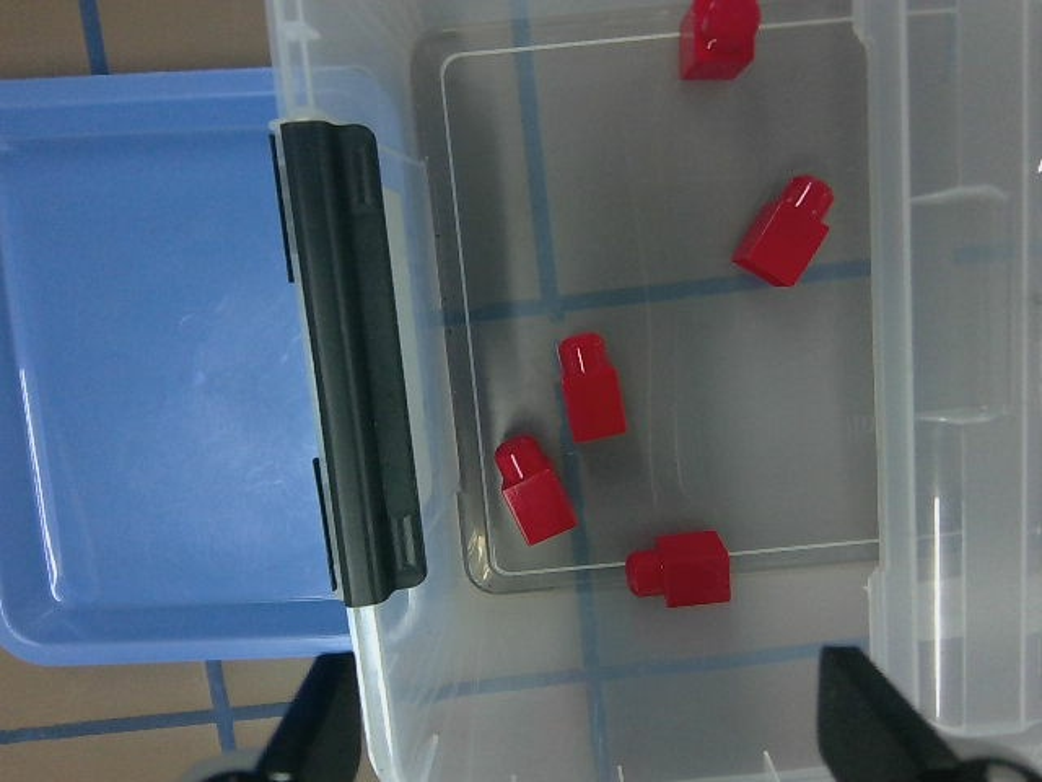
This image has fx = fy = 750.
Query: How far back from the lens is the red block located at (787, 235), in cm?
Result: 40.0 cm.
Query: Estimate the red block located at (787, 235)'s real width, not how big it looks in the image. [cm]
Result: 3.7 cm.
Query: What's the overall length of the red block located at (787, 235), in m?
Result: 0.059 m.
